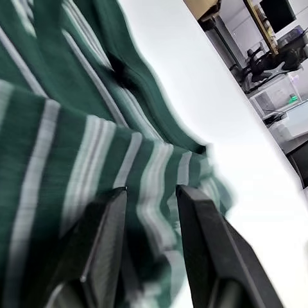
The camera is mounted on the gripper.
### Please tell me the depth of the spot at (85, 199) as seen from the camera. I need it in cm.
About 9 cm

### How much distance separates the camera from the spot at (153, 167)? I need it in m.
About 0.13 m

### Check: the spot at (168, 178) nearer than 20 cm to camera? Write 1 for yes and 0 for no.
1

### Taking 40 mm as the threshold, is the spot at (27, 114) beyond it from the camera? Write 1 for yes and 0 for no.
1

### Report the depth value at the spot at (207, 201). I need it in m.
About 0.07 m

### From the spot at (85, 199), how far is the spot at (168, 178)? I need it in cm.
About 6 cm

